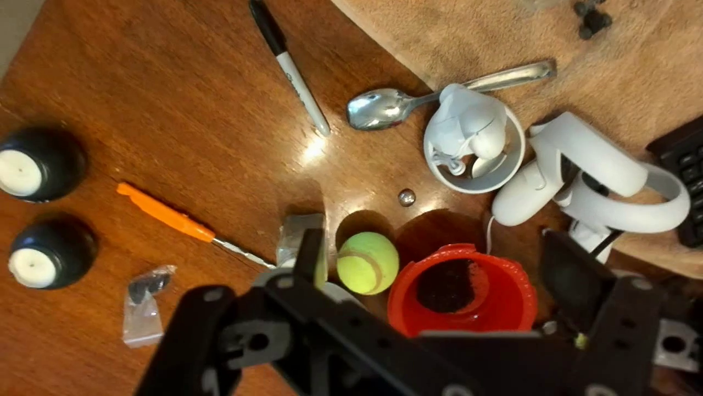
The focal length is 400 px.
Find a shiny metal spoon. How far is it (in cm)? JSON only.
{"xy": [379, 109], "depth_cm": 38.9}
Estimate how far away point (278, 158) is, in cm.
40.8
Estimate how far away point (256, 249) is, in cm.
43.9
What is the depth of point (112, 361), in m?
0.476
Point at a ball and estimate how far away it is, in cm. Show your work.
Location: (367, 257)
Opposite edges: (337, 263), (399, 263)
Apparent span = 399 - 337 = 62 px
Actual span: about 6.1 cm
Distance = focal length * actual span / apparent span = 400 * 6.1 / 62 = 39.4 cm
